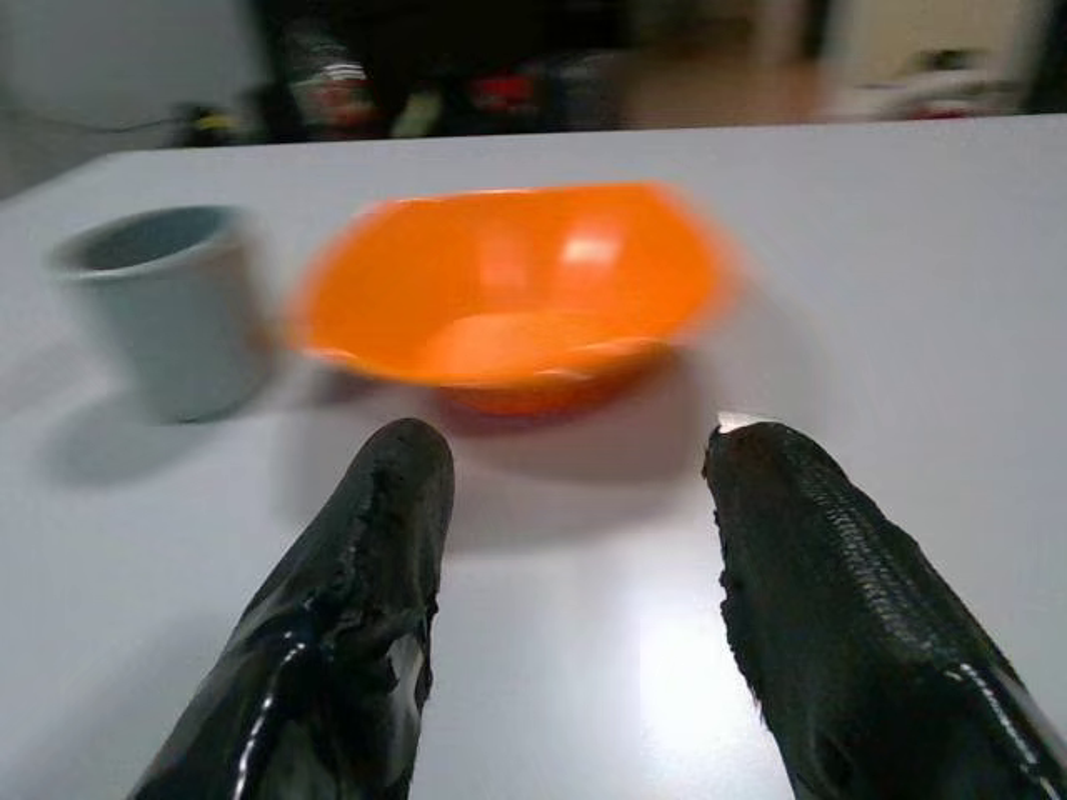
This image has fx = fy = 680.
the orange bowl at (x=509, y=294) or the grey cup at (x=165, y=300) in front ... grey cup
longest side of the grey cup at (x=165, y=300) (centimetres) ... 10.3
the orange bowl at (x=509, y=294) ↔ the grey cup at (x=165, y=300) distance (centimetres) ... 17.4
